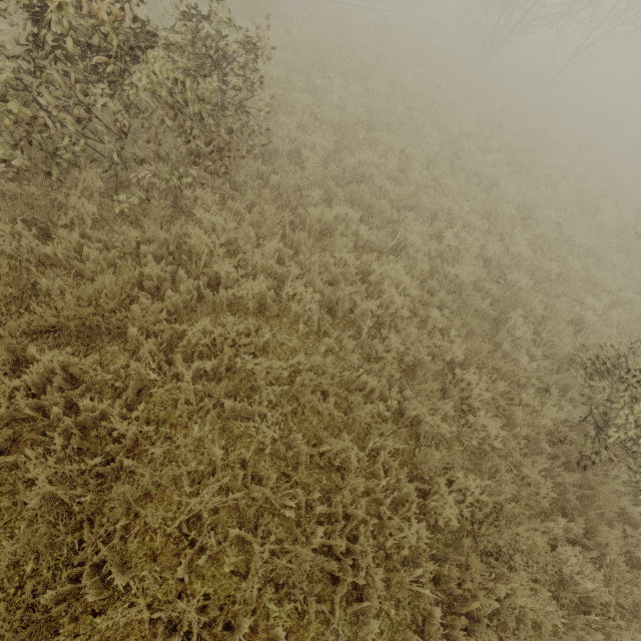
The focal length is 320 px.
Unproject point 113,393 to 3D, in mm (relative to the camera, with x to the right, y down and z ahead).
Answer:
(-2332, 819, 3613)

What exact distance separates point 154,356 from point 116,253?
150 cm

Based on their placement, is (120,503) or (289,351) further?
(289,351)

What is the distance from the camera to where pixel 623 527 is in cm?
429

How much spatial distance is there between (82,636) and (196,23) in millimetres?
7269

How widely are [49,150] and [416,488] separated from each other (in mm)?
6892

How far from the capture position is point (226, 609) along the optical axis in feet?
9.41

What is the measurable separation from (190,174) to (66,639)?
18.6ft

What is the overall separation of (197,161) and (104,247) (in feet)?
6.51

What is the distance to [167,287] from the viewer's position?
4.49 m

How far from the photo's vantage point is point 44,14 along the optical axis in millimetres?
3135

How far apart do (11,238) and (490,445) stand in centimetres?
688

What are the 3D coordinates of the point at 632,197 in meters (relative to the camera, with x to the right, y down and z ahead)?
(11.69, -4.60, 12.01)

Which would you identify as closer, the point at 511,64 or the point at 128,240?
the point at 128,240

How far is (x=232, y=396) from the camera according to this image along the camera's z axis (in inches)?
157

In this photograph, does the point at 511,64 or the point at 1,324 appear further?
the point at 511,64

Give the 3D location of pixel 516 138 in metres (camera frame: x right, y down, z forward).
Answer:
(6.93, -6.43, 11.34)

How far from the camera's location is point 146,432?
3500 millimetres

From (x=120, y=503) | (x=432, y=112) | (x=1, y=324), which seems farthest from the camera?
(x=432, y=112)

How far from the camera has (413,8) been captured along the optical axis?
20.4 metres

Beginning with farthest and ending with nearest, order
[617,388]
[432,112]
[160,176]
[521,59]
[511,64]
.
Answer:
[521,59] > [511,64] > [432,112] > [160,176] > [617,388]

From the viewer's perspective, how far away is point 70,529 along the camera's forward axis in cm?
279

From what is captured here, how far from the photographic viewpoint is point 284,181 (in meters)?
6.09
